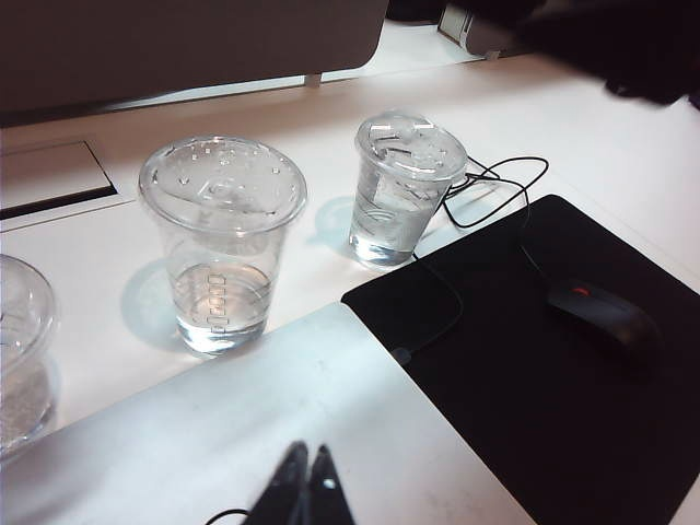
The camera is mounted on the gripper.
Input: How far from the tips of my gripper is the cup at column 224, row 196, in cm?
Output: approx. 22.5 cm
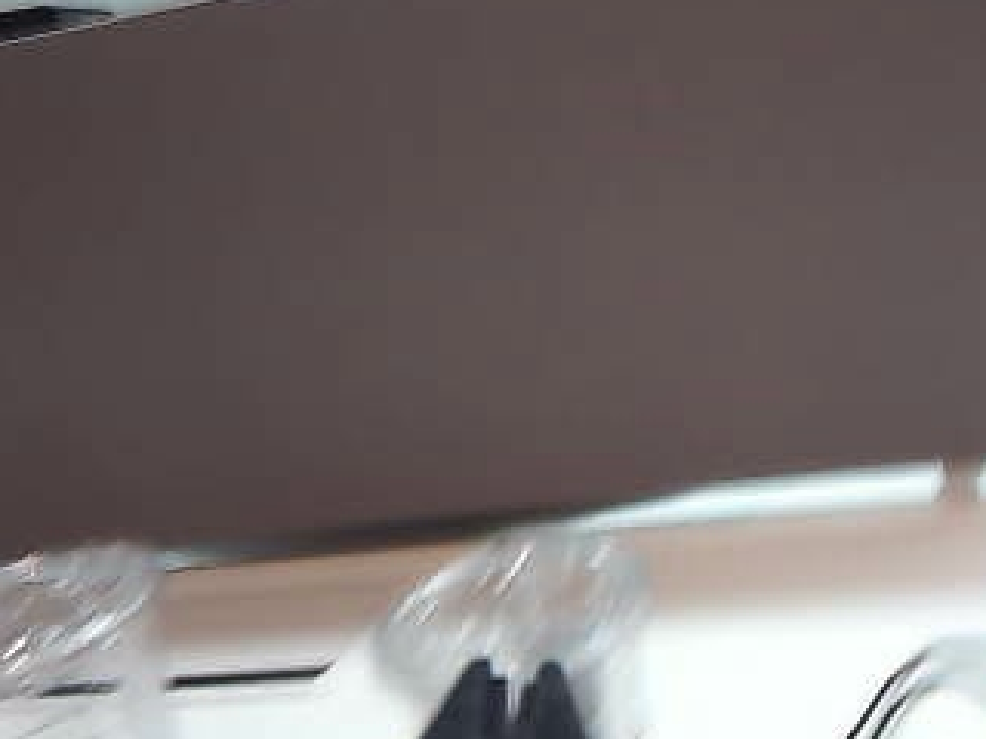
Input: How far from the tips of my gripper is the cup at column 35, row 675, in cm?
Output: approx. 43.1 cm
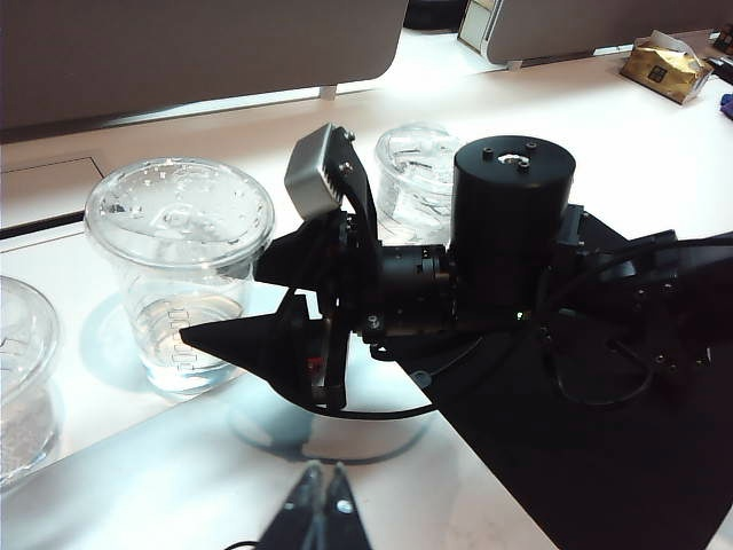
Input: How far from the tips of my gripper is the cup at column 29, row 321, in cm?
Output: approx. 22.5 cm
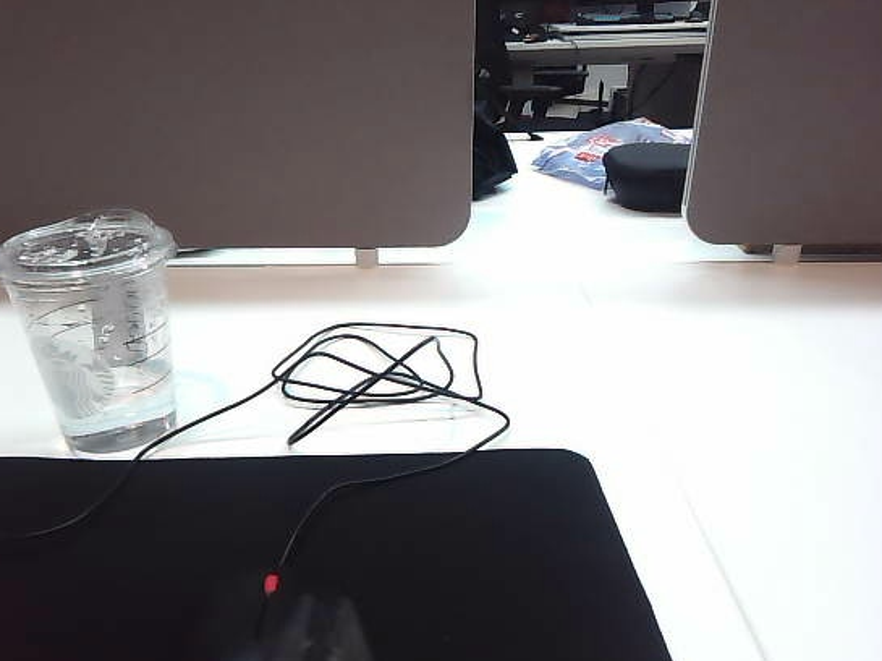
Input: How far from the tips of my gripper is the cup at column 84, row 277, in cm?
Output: approx. 32.4 cm
